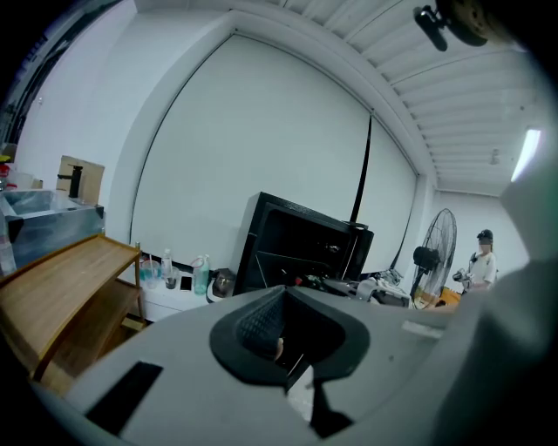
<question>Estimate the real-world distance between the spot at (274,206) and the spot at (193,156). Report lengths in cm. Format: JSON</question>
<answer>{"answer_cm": 73.4}</answer>
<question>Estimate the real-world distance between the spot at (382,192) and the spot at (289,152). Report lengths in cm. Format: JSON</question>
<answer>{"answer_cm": 129.6}</answer>
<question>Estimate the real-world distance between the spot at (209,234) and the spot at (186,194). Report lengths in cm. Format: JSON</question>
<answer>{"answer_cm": 29.3}</answer>
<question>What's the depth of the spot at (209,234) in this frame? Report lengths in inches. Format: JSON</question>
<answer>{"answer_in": 30.8}</answer>
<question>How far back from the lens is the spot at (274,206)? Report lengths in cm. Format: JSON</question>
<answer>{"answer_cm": 33.8}</answer>
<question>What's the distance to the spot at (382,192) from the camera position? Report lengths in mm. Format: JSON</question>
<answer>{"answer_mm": 1375}</answer>
